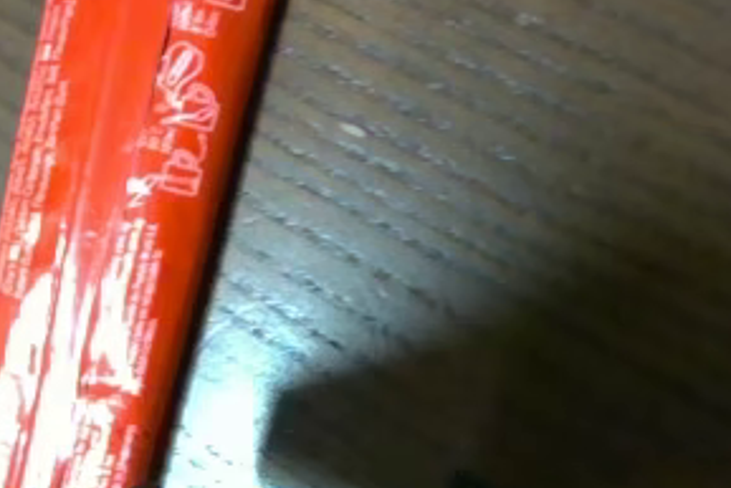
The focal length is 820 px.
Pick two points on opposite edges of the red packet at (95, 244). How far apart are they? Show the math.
Physical span: about 2.8 cm
Opposite edges: (2, 219), (204, 275)
Span in pixels = sqrt((204 - 2)^2 + (275 - 219)^2) = 210 px
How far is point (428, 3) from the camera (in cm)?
9.9
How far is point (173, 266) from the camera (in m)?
0.107
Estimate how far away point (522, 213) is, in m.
0.097
